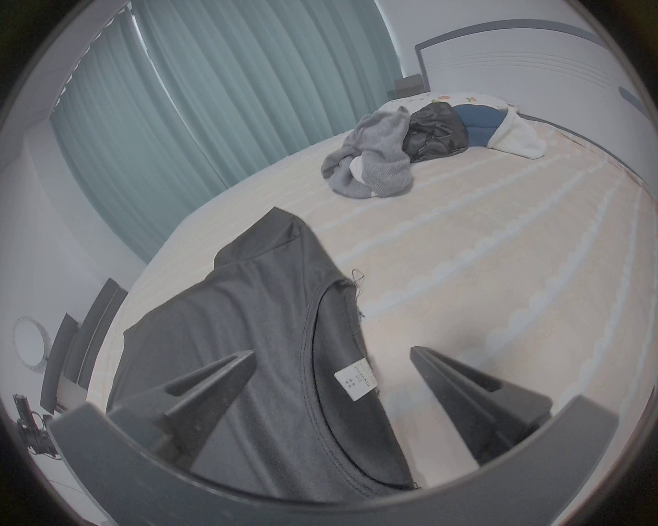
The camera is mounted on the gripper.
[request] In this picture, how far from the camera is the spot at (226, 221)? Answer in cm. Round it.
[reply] The spot at (226, 221) is at a depth of 51 cm.
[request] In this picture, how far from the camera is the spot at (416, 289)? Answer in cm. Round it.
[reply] The spot at (416, 289) is at a depth of 15 cm.
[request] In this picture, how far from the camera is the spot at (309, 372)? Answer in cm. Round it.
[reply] The spot at (309, 372) is at a depth of 13 cm.
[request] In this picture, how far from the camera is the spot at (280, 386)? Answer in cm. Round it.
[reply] The spot at (280, 386) is at a depth of 13 cm.
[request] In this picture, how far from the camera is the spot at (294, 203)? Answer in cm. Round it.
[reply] The spot at (294, 203) is at a depth of 38 cm.
